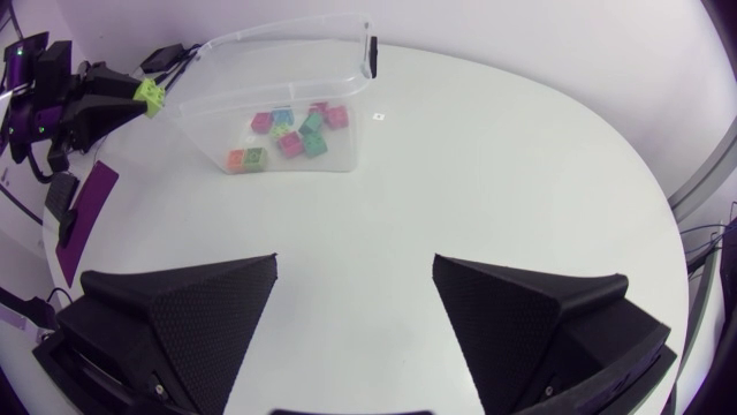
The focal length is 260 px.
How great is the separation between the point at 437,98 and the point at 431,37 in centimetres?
20.7

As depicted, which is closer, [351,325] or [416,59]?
[351,325]

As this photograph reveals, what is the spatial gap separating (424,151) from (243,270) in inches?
13.99

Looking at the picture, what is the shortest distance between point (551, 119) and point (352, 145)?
41.3 centimetres

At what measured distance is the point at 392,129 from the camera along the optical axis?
0.420m

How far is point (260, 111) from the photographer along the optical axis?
262mm

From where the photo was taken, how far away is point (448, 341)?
25.4cm

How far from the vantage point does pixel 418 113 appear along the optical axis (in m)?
0.435

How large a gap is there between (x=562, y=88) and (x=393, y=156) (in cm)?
49.6

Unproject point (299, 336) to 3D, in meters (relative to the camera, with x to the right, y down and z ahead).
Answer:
(-0.069, 0.168, 0.274)

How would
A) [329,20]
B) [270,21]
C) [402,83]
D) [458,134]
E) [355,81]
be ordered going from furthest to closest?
[270,21] > [402,83] > [458,134] > [329,20] > [355,81]

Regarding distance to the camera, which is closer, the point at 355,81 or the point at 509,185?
the point at 355,81

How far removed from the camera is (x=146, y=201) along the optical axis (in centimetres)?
40.5

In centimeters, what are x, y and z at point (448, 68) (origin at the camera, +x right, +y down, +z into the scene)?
(19.7, -27.4, 50.2)

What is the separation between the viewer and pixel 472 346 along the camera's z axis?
0.070 metres

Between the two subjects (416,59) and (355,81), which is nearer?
(355,81)

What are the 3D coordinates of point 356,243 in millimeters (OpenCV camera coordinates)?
(-2, 63, 328)

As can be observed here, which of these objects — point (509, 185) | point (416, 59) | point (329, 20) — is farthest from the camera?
point (416, 59)

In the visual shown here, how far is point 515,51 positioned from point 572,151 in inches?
10.45

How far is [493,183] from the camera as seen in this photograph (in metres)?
0.351

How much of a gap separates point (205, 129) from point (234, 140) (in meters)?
0.044

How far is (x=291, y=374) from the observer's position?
25.0cm

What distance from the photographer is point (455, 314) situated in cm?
8.4
